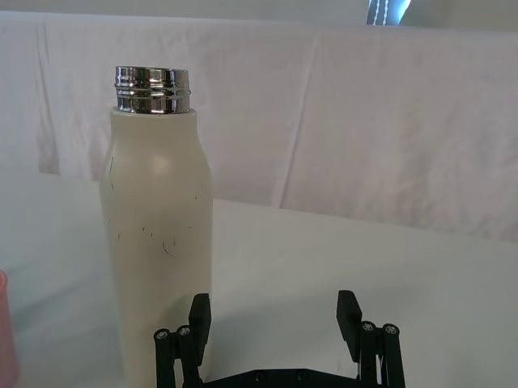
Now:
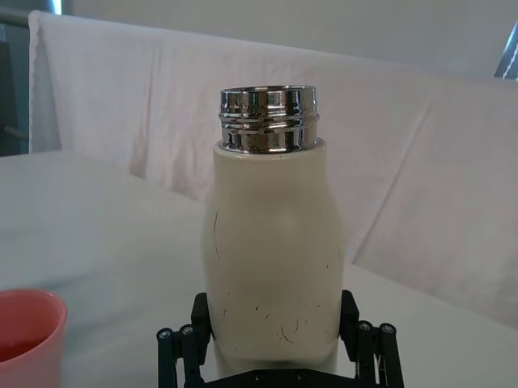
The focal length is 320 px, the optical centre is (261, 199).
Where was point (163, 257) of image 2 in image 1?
[97, 236]
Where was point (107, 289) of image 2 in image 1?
[45, 272]
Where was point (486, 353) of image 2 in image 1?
[390, 246]
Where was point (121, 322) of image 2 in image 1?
[68, 294]
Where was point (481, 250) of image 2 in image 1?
[378, 172]
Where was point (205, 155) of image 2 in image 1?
hidden
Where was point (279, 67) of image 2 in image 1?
[175, 37]
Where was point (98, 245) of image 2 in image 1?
[24, 239]
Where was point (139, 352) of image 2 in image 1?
[92, 312]
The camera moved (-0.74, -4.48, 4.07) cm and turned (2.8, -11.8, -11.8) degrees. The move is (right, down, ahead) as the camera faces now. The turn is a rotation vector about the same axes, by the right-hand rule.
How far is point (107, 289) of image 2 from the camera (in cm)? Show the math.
Match in image 1: (45, 272)
Lens distortion: small
Without the rotation = (45, 272) rotated by (-2.8, 11.8, 11.8) degrees = (118, 245)
Parallax in y = 245 - 289 = -44 px
Pixels from centre = 245 - 199 = 46 px
Depth = (focal length * move down - pixels from centre * move ahead) / parallax = (320 * (-4.48) - 46 * 4.07) / (-44) = (-1433.6 - 187.22) / (-44) = -1620.82 / (-44) = 36.8 cm
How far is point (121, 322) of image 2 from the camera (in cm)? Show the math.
Match in image 1: (68, 294)
Lens distortion: small
Without the rotation = (68, 294) rotated by (-2.8, 11.8, 11.8) degrees = (132, 269)
Parallax in y = 269 - 322 = -53 px
Pixels from centre = 269 - 199 = 70 px
Depth = (focal length * move down - pixels from centre * move ahead) / parallax = (320 * (-4.48) - 70 * 4.07) / (-53) = (-1433.6 - 284.9) / (-53) = -1718.5 / (-53) = 32.4 cm
